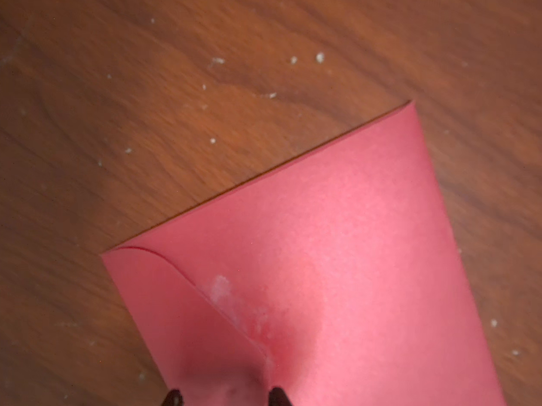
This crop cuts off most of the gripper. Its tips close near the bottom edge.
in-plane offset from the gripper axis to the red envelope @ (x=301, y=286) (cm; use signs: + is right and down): (2.5, -2.9)
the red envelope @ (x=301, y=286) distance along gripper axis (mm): 18
